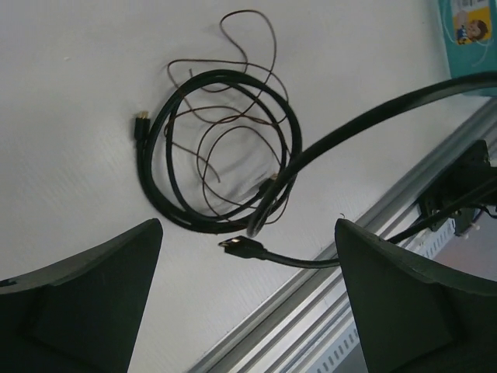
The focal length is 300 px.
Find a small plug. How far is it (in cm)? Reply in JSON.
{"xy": [142, 120], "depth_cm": 26.7}
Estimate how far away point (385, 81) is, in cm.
40.8
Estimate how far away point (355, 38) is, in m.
0.374
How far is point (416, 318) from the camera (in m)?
0.075
